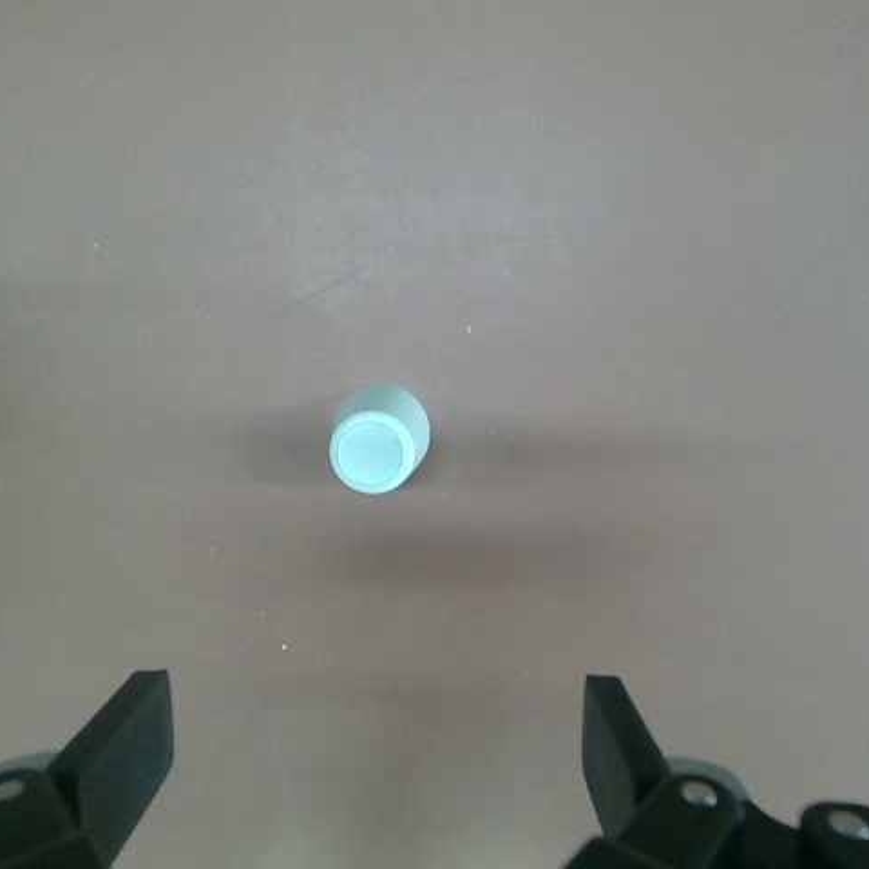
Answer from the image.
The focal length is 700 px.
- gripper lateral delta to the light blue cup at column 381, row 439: Left 2 cm.
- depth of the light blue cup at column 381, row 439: 46 cm.
